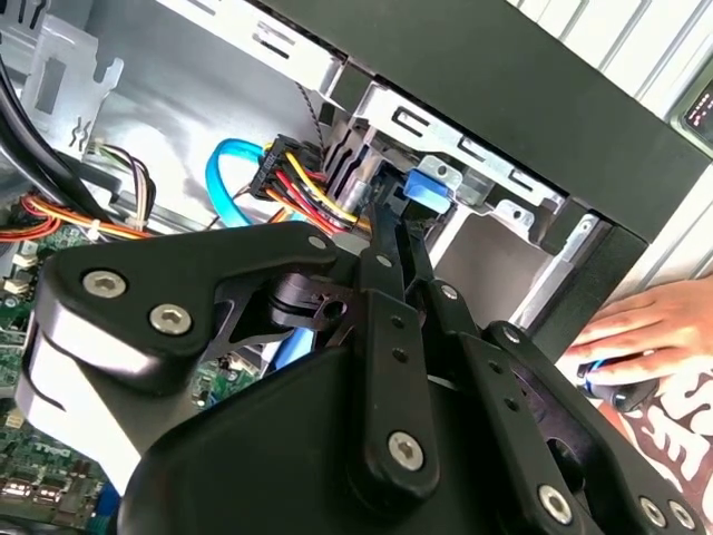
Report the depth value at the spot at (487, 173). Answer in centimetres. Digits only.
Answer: 15.0
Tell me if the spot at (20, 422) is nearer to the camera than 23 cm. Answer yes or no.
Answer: no
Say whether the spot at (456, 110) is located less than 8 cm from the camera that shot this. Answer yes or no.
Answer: no
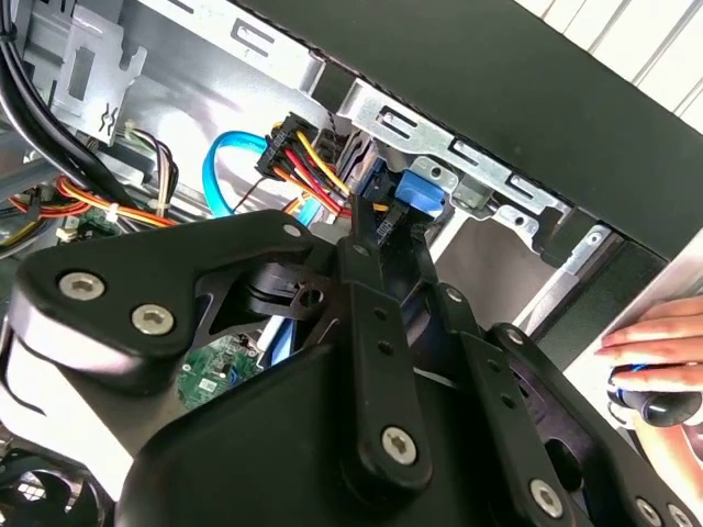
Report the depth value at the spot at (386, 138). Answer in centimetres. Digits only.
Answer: 13.3
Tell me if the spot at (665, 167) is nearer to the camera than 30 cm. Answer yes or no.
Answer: yes
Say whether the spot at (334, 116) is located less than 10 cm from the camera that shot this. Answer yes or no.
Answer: no
